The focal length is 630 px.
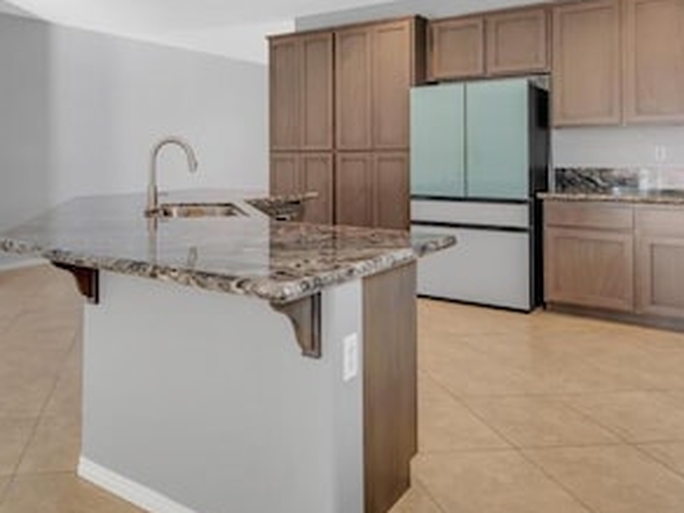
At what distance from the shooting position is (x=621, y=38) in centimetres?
492

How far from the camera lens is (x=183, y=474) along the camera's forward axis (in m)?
2.05

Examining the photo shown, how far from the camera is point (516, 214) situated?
5018 millimetres

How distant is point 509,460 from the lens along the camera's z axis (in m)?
2.76

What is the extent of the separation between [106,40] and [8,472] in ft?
19.1

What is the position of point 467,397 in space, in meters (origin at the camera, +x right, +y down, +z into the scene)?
(0.56, 0.66, 3.39)

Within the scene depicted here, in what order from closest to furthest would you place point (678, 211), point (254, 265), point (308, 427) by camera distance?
point (254, 265)
point (308, 427)
point (678, 211)

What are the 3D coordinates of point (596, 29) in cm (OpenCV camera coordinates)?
(180, -169, 497)

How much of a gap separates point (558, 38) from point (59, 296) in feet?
14.4

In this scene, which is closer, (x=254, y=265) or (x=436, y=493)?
(x=254, y=265)

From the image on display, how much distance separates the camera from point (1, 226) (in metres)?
6.02

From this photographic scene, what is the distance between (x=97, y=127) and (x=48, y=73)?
87 cm

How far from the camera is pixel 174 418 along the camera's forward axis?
2.04 meters

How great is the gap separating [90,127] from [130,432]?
17.9ft

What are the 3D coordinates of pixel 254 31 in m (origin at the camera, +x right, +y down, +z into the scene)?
(-1.03, -2.61, 7.04)

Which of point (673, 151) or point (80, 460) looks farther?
point (673, 151)

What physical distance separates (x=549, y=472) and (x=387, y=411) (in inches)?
33.8

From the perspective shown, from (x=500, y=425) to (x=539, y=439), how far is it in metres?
0.17

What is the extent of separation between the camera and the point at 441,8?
5.56 m

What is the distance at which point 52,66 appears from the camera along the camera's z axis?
6213mm

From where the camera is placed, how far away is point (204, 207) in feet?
10.5

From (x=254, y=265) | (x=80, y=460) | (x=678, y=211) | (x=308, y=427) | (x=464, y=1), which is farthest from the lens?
(x=464, y=1)

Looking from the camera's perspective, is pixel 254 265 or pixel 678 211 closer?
pixel 254 265
